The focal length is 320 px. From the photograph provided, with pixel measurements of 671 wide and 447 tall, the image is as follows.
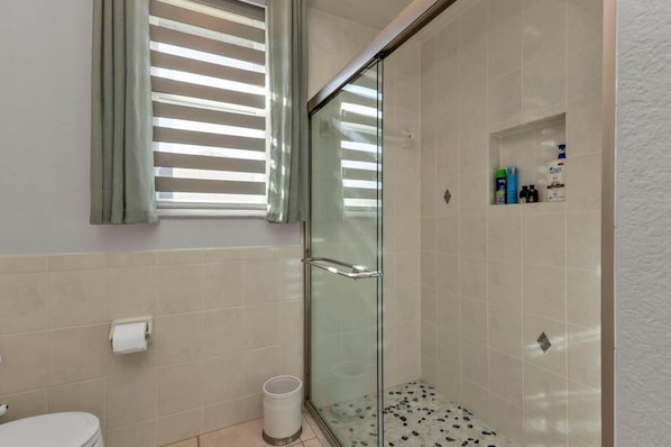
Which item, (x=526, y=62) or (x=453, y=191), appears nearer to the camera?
(x=526, y=62)

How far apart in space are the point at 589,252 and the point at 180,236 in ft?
5.97

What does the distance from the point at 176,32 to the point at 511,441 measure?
2.62 metres

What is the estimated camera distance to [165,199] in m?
1.57

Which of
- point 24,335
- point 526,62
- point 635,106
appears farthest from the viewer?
point 526,62

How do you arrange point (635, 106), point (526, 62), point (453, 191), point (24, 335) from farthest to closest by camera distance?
point (453, 191)
point (526, 62)
point (24, 335)
point (635, 106)

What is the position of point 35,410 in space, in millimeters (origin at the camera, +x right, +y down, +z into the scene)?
(-1228, 766, 1331)

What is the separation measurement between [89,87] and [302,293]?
54.4 inches

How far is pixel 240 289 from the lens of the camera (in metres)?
1.68

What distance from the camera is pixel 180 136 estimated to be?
5.22 ft

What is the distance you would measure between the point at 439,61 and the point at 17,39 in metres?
2.11

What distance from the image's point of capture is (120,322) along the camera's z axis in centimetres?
144

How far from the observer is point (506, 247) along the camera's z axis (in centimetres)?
166

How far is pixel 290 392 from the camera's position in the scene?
1547 mm

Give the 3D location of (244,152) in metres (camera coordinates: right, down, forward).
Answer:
(-0.49, -0.38, 1.73)

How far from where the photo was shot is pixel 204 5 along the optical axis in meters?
1.62

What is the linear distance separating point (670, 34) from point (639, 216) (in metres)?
0.21

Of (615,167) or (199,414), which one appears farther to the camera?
(199,414)

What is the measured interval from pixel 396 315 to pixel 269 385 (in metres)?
0.92

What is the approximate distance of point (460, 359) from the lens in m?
1.92

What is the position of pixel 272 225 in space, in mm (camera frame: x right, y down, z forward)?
(-343, 11, 1750)

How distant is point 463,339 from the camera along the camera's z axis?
6.21ft

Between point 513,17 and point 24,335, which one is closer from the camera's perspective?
point 24,335
